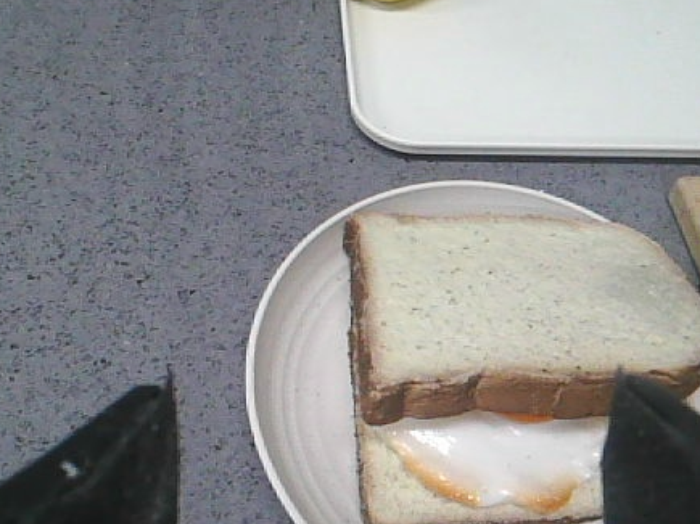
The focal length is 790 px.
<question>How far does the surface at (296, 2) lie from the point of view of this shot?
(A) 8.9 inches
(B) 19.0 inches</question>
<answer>(B)</answer>
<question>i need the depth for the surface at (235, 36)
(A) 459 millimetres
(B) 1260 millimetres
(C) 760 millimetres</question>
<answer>(A)</answer>
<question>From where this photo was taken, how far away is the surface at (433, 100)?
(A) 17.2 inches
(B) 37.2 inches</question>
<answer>(A)</answer>
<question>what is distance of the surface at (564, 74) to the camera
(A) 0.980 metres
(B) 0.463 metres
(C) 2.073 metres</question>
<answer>(B)</answer>
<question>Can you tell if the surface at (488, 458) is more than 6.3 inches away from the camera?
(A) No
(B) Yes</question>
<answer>(B)</answer>
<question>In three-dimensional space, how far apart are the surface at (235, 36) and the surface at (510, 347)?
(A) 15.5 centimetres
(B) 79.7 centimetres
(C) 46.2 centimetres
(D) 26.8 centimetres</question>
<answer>(D)</answer>
